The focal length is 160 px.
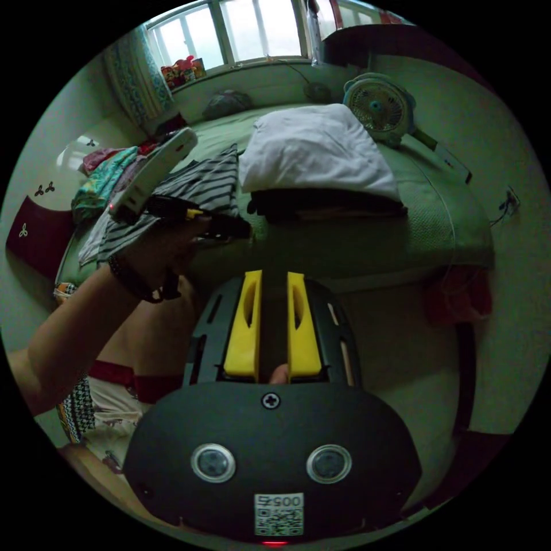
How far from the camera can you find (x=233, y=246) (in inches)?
12.79

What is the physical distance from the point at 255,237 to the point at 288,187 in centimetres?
12.9

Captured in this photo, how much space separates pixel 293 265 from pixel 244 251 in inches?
4.09

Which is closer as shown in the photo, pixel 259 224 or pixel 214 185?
pixel 259 224

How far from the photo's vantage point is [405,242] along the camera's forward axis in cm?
29.3

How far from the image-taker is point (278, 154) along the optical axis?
204mm

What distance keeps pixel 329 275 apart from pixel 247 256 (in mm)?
176

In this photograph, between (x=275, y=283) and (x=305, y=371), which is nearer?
(x=305, y=371)

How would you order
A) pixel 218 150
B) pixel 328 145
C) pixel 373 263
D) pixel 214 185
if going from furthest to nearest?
pixel 218 150
pixel 214 185
pixel 373 263
pixel 328 145

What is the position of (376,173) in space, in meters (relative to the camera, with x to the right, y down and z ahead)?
(0.179, -0.191, 0.220)

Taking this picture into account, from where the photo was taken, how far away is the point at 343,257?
31.1cm

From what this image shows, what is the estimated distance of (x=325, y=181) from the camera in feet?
0.69

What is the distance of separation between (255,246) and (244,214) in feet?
0.27

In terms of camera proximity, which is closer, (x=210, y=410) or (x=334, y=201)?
(x=210, y=410)

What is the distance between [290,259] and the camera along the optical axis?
0.32 m

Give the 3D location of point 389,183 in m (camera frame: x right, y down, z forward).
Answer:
(0.201, -0.172, 0.217)

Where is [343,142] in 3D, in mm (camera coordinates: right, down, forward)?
(133, -276, 237)

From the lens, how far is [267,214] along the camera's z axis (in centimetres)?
27.0

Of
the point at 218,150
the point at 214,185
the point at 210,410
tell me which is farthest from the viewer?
the point at 218,150

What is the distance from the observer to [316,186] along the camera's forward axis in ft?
0.70

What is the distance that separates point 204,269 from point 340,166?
1.113 feet

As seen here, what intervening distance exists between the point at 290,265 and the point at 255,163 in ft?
0.64

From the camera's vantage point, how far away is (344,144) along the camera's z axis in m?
0.23
